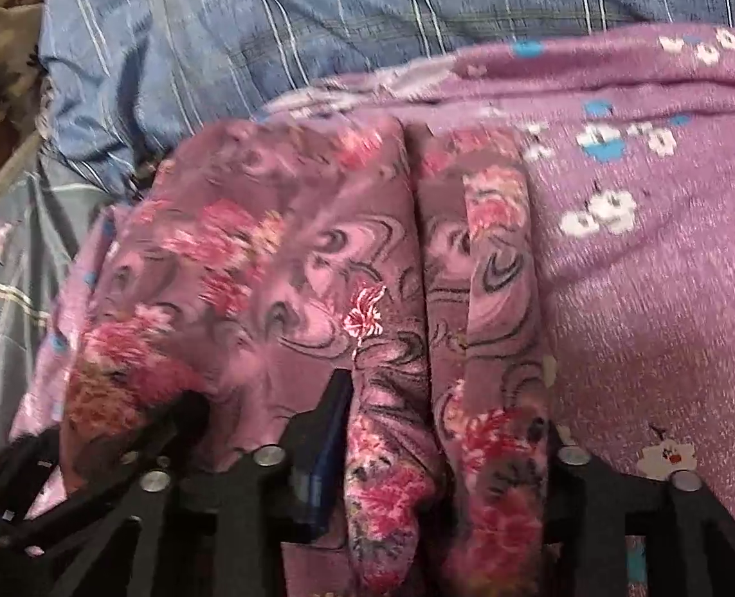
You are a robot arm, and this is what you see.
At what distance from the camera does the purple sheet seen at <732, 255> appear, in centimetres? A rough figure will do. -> About 12 cm
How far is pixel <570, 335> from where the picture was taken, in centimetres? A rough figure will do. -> About 13 cm
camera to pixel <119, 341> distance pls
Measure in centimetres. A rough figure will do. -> About 14 cm
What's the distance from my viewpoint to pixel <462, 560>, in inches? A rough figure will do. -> About 3 in
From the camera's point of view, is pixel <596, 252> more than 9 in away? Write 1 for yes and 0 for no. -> 0
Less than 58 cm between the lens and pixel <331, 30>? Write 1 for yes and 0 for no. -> 1
